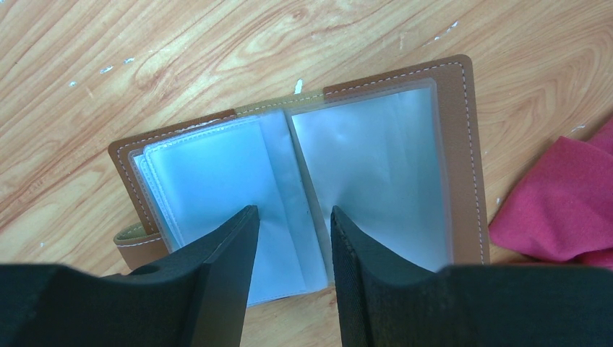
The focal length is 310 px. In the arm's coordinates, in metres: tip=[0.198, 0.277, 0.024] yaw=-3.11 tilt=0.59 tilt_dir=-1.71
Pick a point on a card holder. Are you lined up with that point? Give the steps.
Card holder: at (376, 144)
Going straight down, the gripper lands at: (291, 212)
Offset right in the image ≈ 0.035 m
Offset up in the image ≈ 0.035 m
Image right, in the arm's axes = (cos(yaw), sin(yaw)) = (cos(-3.11), sin(-3.11)) = (-1.000, -0.032)
Image up, in the arm's axes = (-sin(yaw), cos(yaw)) = (0.032, -1.000)
Move = offset right × image right + offset up × image up = 0.035 × (-1.000, -0.032) + 0.035 × (0.032, -1.000) = (-0.034, -0.036) m
Target = tip + move = (0.198, 0.277) + (-0.034, -0.036) = (0.164, 0.241) m
Length of the move = √((-0.034)² + (-0.036)²) = 0.050 m
Lined up (within 0.02 m)? 0.050 ≥ 0.02, so no
